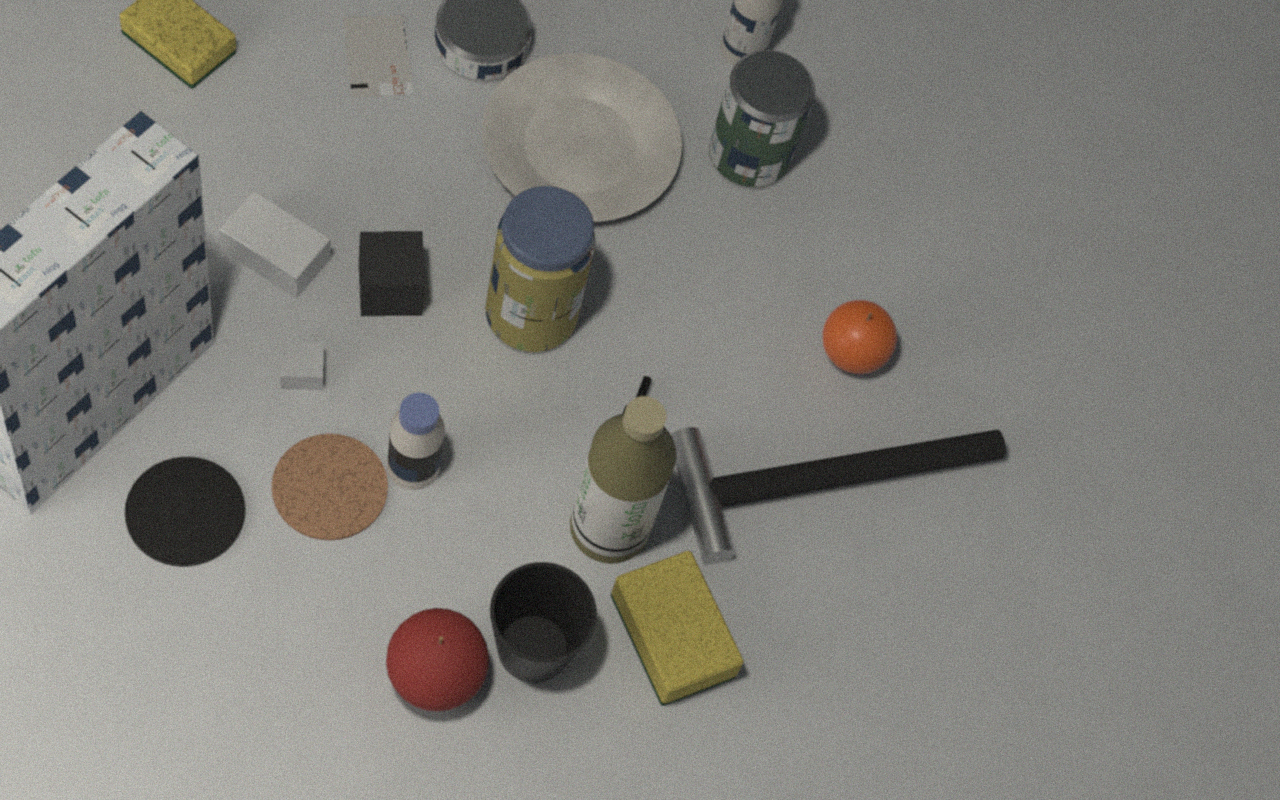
What's the camera's distance to the coaster @ (x=185, y=511)?
[1] 0.77 m
[2] 1.64 m
[3] 0.36 m
2
What's the camera's distance to the hammer @ (x=807, y=477)?
[1] 2.62 m
[2] 1.71 m
2
What's the camera's distance to point (x=575, y=69)?
[1] 1.88 m
[2] 1.13 m
1
What's the camera's distance to the bottle @ (x=415, y=442)?
[1] 7.23 m
[2] 2.66 m
[3] 1.62 m
[4] 4.39 m
3
What's the camera's distance to the sponge @ (x=179, y=37)?
[1] 1.81 m
[2] 0.51 m
[3] 3.43 m
[4] 0.96 m
1
What's the camera's distance to point (x=403, y=160)?
[1] 1.82 m
[2] 1.00 m
[3] 0.55 m
1
Guess how far point (x=370, y=456) is from the lens.
[1] 3.63 m
[2] 1.69 m
2
